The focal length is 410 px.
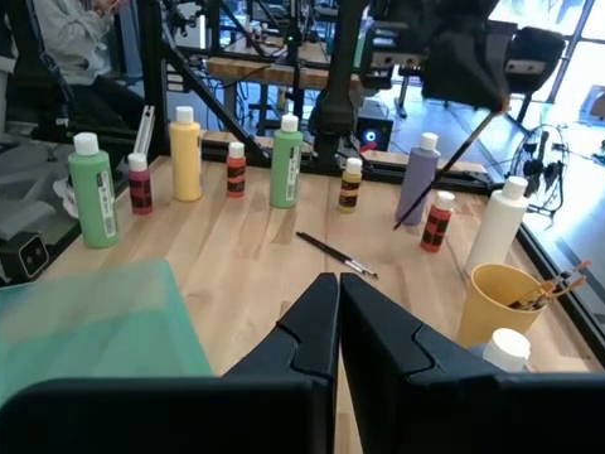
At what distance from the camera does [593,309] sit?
1.880 meters

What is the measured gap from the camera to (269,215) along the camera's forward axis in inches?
28.61

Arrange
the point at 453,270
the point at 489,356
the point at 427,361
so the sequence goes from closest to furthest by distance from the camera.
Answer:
1. the point at 427,361
2. the point at 489,356
3. the point at 453,270

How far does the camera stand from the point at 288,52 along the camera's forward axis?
1821mm

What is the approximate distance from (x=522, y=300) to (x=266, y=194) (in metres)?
0.482

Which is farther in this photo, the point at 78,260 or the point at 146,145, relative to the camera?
the point at 146,145

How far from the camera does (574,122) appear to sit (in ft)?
14.636

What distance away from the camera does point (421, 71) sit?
35.8 cm

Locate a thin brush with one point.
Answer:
(450,163)

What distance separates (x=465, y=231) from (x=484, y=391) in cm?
76.5

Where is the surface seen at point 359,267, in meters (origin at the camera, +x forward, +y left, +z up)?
(0.615, -0.086, -0.061)

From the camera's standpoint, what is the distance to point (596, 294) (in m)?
1.985

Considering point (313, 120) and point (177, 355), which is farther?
point (313, 120)

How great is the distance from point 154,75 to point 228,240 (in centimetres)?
38.8

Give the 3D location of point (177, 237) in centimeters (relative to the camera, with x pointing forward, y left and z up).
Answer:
(63.8, 19.4, -1.6)

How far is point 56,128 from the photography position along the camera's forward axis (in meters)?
0.887

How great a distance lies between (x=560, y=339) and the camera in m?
0.530

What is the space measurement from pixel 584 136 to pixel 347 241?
4.377 metres
